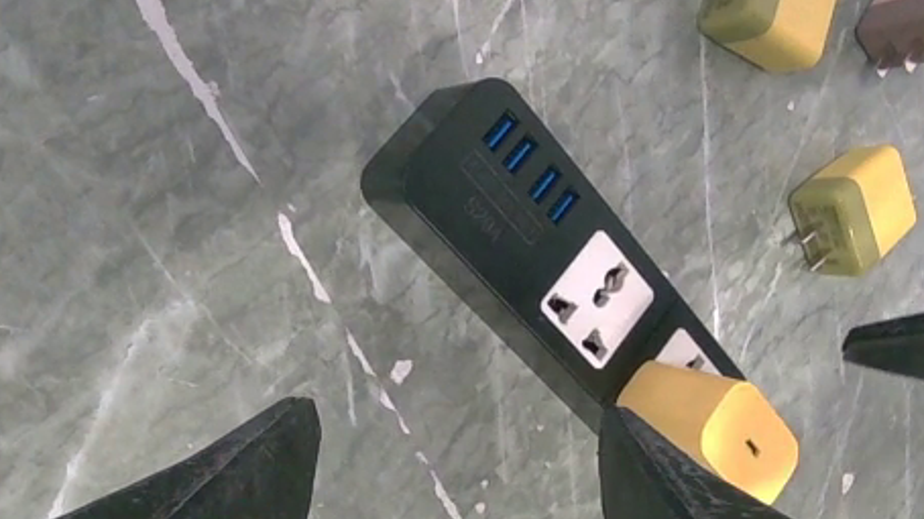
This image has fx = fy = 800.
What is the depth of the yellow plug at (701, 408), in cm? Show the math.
Physical size ~ 5.6 cm
Edge pixels: (642, 368), (793, 469)
Size in the image = sqrt((793 - 642)**2 + (469 - 368)**2) = 182 px
Depth = focal length * physical size / size in the image = 800 * 5.6 / 182 = 24.6 cm
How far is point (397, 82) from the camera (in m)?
0.248
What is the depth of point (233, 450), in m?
0.114
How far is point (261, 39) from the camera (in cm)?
22.7
